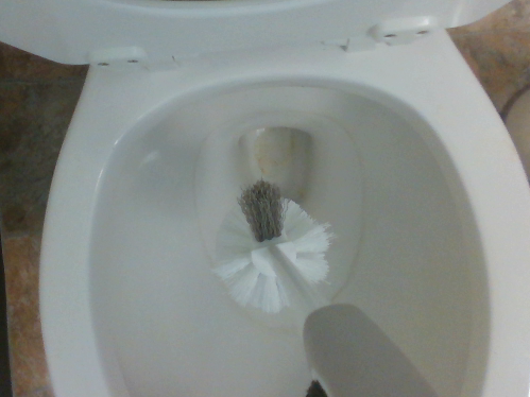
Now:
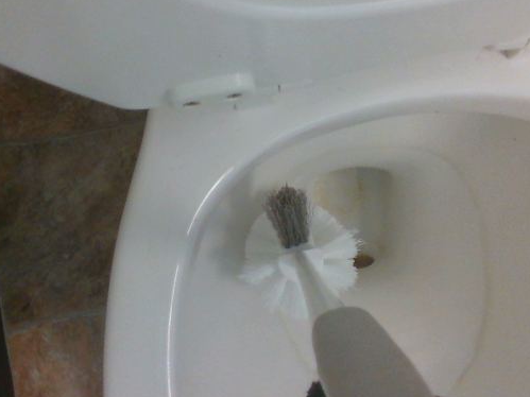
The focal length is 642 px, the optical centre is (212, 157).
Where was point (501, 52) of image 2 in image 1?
[340, 46]
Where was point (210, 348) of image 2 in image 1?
[130, 245]
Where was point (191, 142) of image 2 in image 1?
[115, 92]
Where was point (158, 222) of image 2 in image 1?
[87, 146]
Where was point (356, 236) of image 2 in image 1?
[284, 184]
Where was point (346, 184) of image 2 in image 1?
[281, 141]
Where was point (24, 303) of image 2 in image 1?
[19, 214]
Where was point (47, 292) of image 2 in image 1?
[38, 208]
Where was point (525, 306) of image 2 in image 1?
[383, 243]
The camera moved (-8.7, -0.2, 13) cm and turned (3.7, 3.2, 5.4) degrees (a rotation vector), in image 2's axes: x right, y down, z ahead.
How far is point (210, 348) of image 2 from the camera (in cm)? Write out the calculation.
In image 1: (130, 245)
Lens distortion: small
Without the rotation = (130, 245) rotated by (-3.7, -3.2, -5.4) degrees = (103, 298)
Shift in x = 103 - 210 = -107 px
Pixels from centre = 103 - 212 = -109 px
Depth = (focal length * move right - pixels from centre * move ahead) / shift = (642 * (-8.7) - (-109) * 13) / (-107) = (-5585.4 - (-1417)) / (-107) = -4168.4 / (-107) = 39.0 cm
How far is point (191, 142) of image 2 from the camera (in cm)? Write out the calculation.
In image 1: (115, 92)
Lens distortion: small
Without the rotation = (115, 92) rotated by (-3.7, -3.2, -5.4) degrees = (75, 144)
Shift in x = 75 - 191 = -116 px
Pixels from centre = 75 - 212 = -137 px
Depth = (focal length * move right - pixels from centre * move ahead) / shift = (642 * (-8.7) - (-137) * 13) / (-116) = (-5585.4 - (-1781)) / (-116) = -3804.4 / (-116) = 32.8 cm
